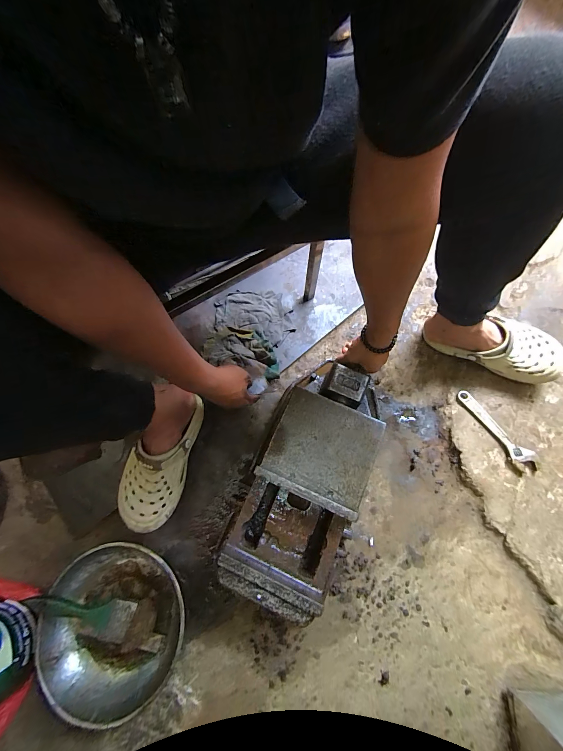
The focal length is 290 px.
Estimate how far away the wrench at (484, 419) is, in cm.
59.7
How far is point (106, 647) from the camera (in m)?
0.473
